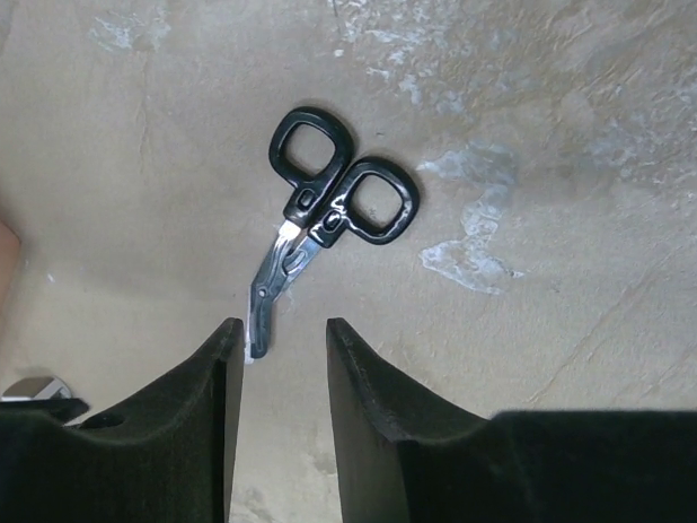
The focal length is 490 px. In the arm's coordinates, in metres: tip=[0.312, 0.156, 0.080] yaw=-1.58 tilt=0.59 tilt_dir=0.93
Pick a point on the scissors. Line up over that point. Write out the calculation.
Scissors: at (321, 215)
Going straight down, the gripper lands at: (361, 237)
Gap right in the picture ≈ -0.017 m
Gap up in the picture ≈ 0.007 m
Picture right, in the arm's axes = (cos(yaw), sin(yaw)) = (cos(-1.58), sin(-1.58)) = (-0.009, -1.000)
Picture up, in the arm's axes = (-sin(yaw), cos(yaw)) = (1.000, -0.009)
Move = gap right · picture right + gap up · picture up = -0.017 · (-0.009, -1.000) + 0.007 · (1.000, -0.009) = (0.007, 0.017) m
Goal = tip + move = (0.312, 0.156) + (0.007, 0.017) = (0.319, 0.173) m
Length of the move = √(0.007² + 0.017²) = 0.018 m
Lined up already (within 0.02 m)? 0.018 < 0.02, so yes
